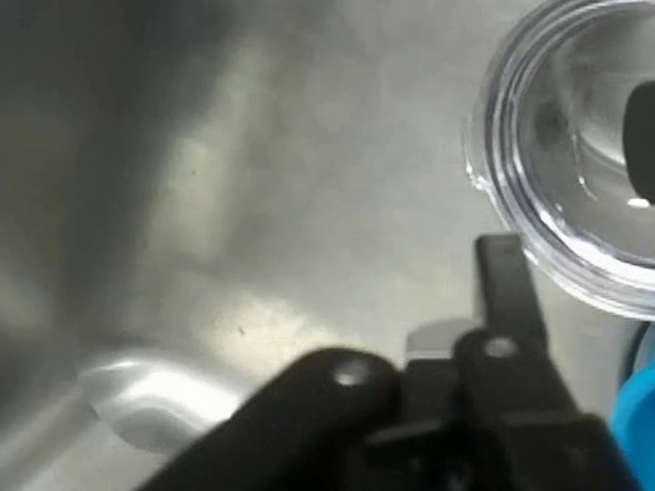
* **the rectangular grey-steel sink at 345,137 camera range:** 40.5 centimeters.
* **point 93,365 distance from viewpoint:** 44.0 centimeters.
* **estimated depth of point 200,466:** 10.5 centimeters.
